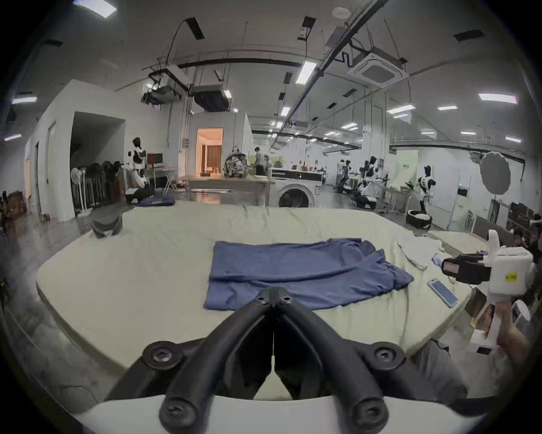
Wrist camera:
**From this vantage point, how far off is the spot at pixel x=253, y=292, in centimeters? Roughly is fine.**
38

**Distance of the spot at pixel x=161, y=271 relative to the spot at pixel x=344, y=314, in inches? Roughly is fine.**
20

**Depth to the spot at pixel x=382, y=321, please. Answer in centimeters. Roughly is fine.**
28

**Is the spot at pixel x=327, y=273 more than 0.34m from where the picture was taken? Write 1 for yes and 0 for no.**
1

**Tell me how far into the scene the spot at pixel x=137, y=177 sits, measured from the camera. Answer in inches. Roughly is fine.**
108

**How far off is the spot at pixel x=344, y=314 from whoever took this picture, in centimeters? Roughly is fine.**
32

